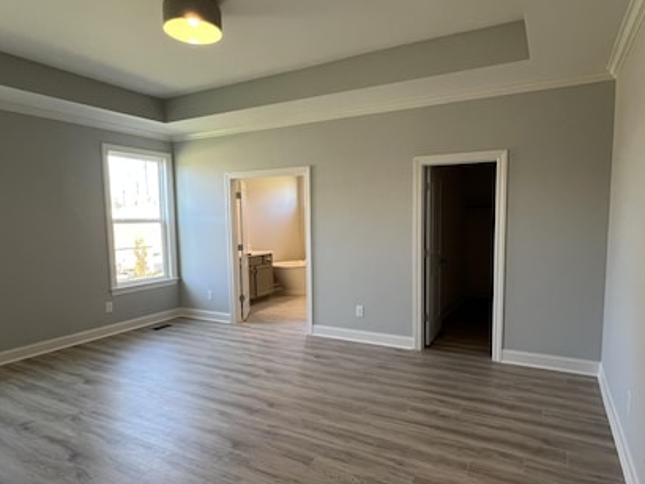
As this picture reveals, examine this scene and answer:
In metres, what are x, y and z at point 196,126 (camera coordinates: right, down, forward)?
(-1.55, -1.42, 5.39)

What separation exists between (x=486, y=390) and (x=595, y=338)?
1.11 meters

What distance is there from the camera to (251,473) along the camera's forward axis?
7.69 feet

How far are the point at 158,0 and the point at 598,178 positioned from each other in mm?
3575

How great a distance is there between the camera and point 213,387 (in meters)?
3.57

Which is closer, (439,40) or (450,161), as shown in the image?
(439,40)

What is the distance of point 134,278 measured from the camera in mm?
5706

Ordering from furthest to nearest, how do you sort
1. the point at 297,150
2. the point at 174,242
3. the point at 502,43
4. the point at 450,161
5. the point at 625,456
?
the point at 174,242 > the point at 297,150 > the point at 450,161 > the point at 502,43 > the point at 625,456

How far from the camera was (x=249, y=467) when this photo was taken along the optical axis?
2401 millimetres

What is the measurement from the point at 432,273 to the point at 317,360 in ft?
5.20

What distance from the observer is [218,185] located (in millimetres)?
5691

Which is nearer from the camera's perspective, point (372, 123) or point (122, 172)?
point (372, 123)

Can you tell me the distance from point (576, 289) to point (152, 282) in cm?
504

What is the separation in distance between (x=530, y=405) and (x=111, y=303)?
15.6 feet

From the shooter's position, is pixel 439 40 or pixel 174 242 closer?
pixel 439 40

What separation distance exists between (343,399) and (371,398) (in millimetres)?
225

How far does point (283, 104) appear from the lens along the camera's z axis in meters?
4.35

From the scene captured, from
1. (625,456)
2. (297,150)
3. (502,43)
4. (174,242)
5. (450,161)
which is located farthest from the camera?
(174,242)

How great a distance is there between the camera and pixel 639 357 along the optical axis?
2058 mm

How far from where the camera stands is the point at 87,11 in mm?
3070

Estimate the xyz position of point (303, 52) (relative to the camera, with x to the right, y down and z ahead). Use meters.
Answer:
(-0.15, -1.62, 3.73)

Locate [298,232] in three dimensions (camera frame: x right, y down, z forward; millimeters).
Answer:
(-468, -177, 8870)

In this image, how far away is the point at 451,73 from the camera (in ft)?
11.3
